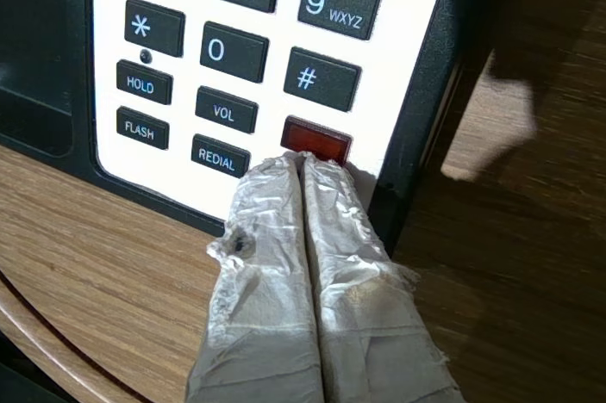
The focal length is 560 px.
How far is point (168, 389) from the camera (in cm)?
21.3
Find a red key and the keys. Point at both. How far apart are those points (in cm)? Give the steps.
Red key: at (315, 139), depth ≈ 12.0 cm
Keys: at (234, 53), depth ≈ 11.8 cm
Gap across the image ≈ 2.5 cm
Depth gap = 12.0 - 11.8 = 0.2 cm
Total distance = √(gap across the image² + depth gap²) = √(2.5² + 0.2²) = 2.5 cm
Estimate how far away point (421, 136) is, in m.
0.111
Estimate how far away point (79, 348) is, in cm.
22.8
